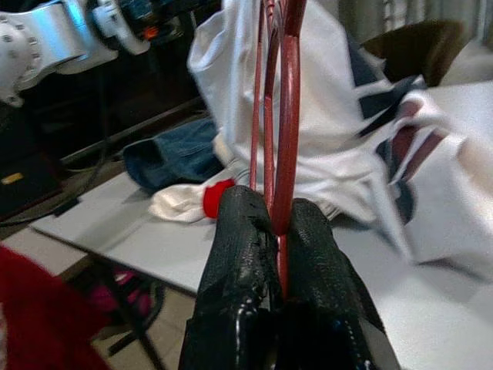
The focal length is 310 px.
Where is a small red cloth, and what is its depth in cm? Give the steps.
Position in the image: (212, 194)
Edge pixels: (205, 213), (223, 180)
Size in the image = sqrt((223 - 205)**2 + (213 - 180)**2) = 38 px
Real size ~ 5.1 cm
Depth = focal length * real size / size in the image = 310 * 5.1 / 38 = 41.6 cm
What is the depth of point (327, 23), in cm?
28.9
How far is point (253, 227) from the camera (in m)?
0.069
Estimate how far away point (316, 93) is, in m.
0.308
